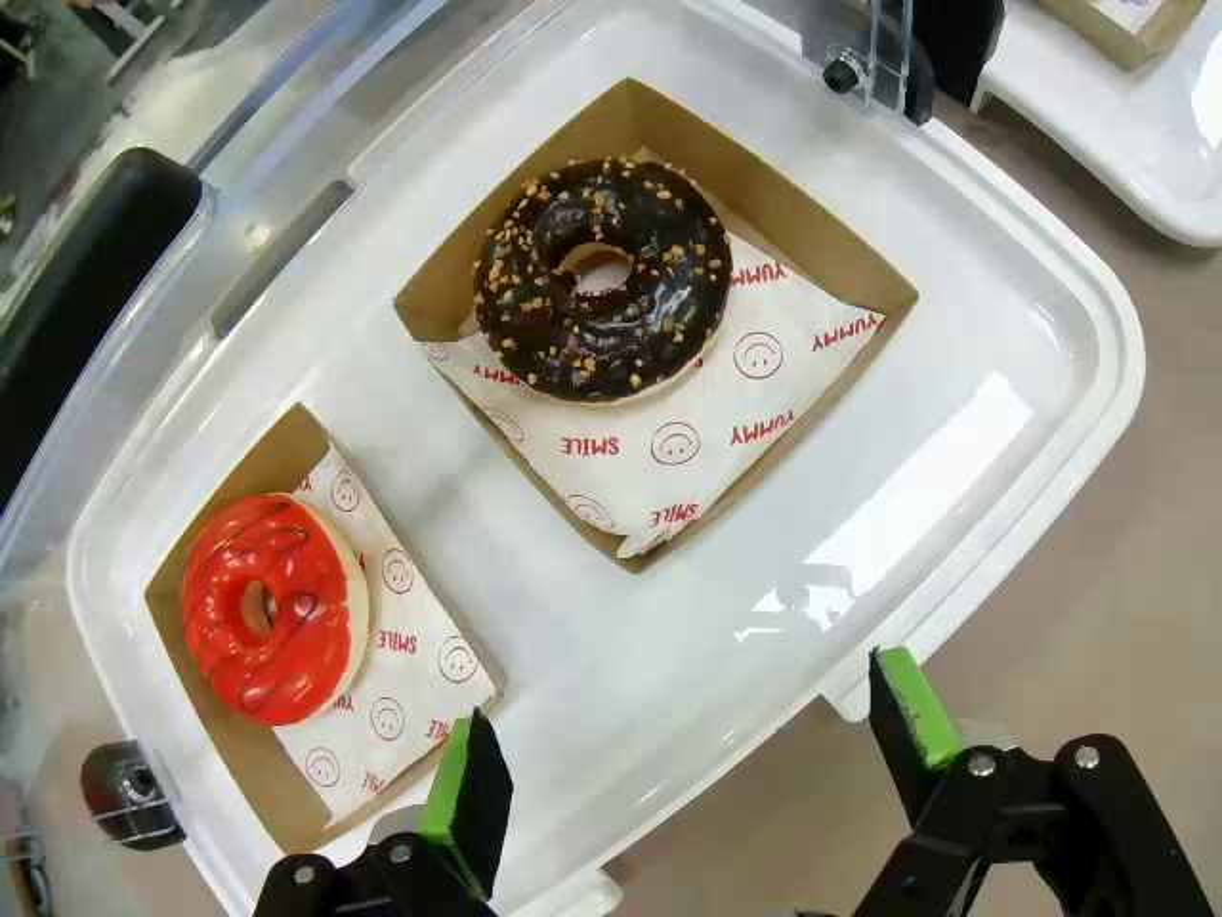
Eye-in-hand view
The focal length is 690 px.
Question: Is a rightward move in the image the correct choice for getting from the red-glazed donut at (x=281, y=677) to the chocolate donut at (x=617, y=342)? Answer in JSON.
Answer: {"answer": "yes"}

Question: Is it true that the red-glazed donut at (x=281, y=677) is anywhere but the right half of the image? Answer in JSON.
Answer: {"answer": "yes"}

